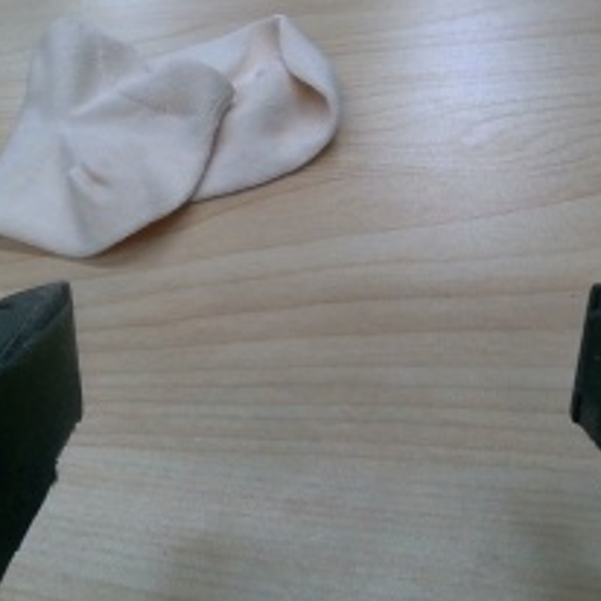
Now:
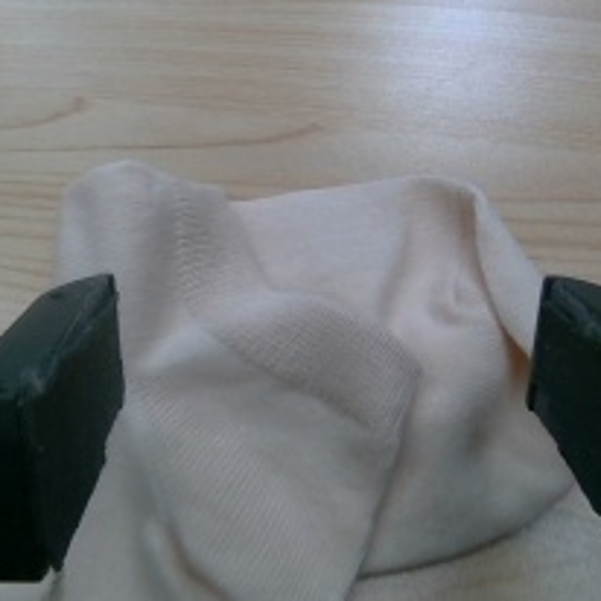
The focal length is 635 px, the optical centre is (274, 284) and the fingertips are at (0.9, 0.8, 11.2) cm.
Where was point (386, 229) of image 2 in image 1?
[236, 49]
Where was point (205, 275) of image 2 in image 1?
[117, 74]
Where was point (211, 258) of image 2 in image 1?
[121, 67]
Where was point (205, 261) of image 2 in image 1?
[117, 69]
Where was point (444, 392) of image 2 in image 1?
[252, 102]
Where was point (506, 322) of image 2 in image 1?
[297, 78]
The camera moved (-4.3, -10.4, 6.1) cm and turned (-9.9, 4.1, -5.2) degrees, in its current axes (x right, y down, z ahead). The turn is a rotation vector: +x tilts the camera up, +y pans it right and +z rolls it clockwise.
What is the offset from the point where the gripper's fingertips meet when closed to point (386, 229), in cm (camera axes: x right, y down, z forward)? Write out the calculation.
Match in image 1: (236, 49)
Lens distortion: small
Without the rotation = (236, 49) rotated by (9.9, -4.1, 5.2) degrees = (214, -93)
Disparity in y = -93 - 229 = -322 px
Pixels from centre = -93 - 284 = -377 px
Depth = (focal length · move down - pixels from centre · move ahead) / disparity = (635 · (-10.4) - (-377) · 6.1) / (-322) = (-6604 - (-2299.7)) / (-322) = -4304.3 / (-322) = 13.4 cm
Right of the camera = (x - centre x) · depth / focal length = (386 - 274) · 13.4 / 635 = 2.4 cm
Down from the camera = (y - centre y) · depth / focal length = (229 - 284) · 13.4 / 635 = -1.2 cm
Offset = (right, down, depth) - fingertips = (2.4, -1.2, 13.4) - (0.9, 0.8, 11.2) = (1.5, -2.0, 2.2) cm
Between the fingers? no
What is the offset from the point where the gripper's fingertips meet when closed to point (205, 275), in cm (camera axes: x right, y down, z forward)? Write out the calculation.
Match in image 1: (117, 74)
Lens distortion: small
Without the rotation = (117, 74) rotated by (9.9, -4.1, 5.2) degrees = (80, -80)
Disparity in y = -80 - 275 = -355 px
Pixels from centre = -80 - 284 = -364 px
Depth = (focal length · move down - pixels from centre · move ahead) / disparity = (635 · (-10.4) - (-364) · 6.1) / (-355) = (-6604 - (-2220.4)) / (-355) = -4383.6 / (-355) = 12.3 cm
Right of the camera = (x - centre x) · depth / focal length = (205 - 274) · 12.3 / 635 = -1.3 cm
Down from the camera = (y - centre y) · depth / focal length = (275 - 284) · 12.3 / 635 = -0.2 cm
Offset = (right, down, depth) - fingertips = (-1.3, -0.2, 12.3) - (0.9, 0.8, 11.2) = (-2.2, -1.0, 1.1) cm
Between the fingers? maybe
